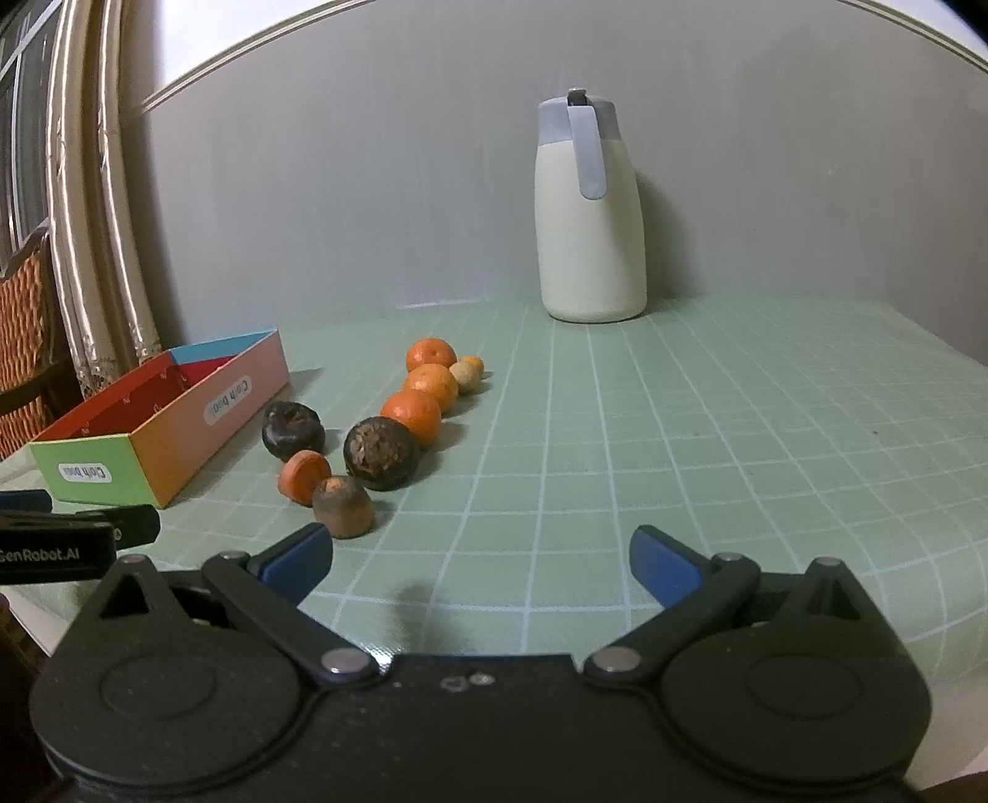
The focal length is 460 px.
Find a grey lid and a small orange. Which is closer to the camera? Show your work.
Grey lid: at (554, 112), depth ≈ 43.5 cm
Small orange: at (413, 408), depth ≈ 28.9 cm
Comparison: 28.9 < 43.5
Answer: small orange
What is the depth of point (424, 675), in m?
0.054
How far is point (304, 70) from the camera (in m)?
0.553
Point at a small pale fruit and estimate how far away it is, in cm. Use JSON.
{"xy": [464, 372], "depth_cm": 37.0}
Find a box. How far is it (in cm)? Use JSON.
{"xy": [139, 438], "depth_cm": 24.9}
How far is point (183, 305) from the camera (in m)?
0.786
